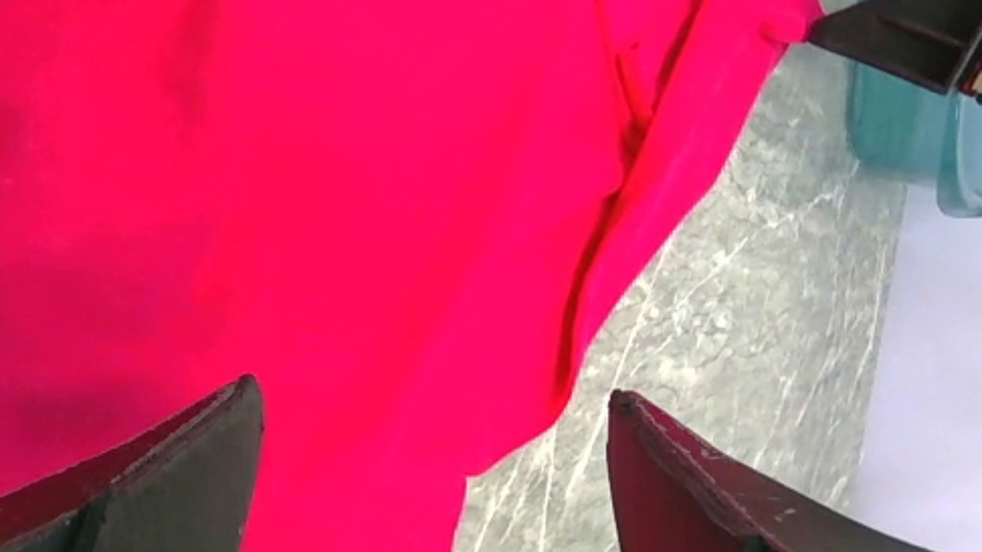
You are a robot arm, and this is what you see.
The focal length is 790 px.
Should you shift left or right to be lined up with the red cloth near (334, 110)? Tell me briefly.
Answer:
The answer is left.
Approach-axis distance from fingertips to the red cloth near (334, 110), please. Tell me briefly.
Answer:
Around 14.0cm forward.
